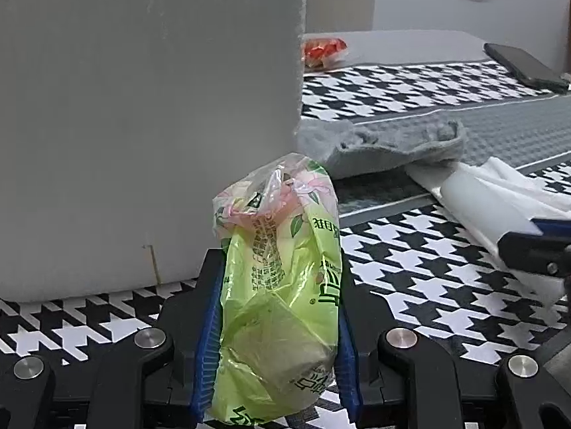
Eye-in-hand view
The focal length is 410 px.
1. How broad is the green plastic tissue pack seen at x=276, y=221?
2.9 cm.
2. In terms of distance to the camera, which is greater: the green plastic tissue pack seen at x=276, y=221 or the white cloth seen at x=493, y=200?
The white cloth.
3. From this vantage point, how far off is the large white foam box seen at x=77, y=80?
12.6 cm.
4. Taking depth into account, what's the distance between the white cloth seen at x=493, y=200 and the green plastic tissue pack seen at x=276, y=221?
15.9 cm.
